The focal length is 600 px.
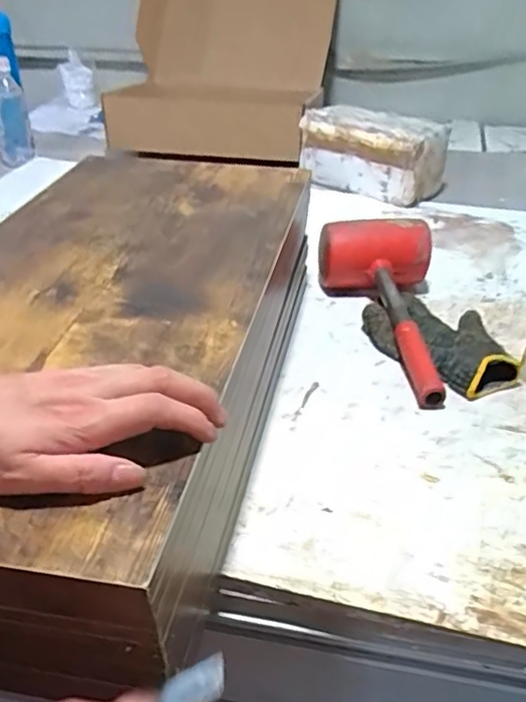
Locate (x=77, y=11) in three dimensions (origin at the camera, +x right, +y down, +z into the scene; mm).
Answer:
(-445, -770, 1696)

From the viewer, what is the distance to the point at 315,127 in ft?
3.71

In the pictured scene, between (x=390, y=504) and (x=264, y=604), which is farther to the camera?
(x=390, y=504)

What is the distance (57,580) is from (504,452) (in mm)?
413

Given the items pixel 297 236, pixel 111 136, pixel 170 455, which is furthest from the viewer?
pixel 111 136

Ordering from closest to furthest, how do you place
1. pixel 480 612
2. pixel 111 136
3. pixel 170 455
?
pixel 170 455, pixel 480 612, pixel 111 136

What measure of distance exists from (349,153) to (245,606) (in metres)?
0.86

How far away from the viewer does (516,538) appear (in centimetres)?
43.7

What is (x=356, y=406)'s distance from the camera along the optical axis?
0.59m

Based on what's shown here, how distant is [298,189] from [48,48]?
1302 mm

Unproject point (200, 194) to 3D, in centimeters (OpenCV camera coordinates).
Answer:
(-6.4, -14.8, 67.8)

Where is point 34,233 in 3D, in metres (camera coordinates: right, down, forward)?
(-0.202, -0.094, 0.575)

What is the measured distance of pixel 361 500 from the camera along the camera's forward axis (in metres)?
0.47

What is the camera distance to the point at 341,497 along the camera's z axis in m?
0.48

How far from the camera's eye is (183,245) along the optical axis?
0.56 metres

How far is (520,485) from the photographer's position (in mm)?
489

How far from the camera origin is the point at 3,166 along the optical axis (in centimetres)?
128.3

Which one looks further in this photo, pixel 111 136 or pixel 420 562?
pixel 111 136

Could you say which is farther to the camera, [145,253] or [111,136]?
[111,136]

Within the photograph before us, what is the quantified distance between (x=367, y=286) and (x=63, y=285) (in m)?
0.40

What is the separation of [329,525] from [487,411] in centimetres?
22.3

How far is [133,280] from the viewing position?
1.646 feet

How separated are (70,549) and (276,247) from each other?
0.35 meters
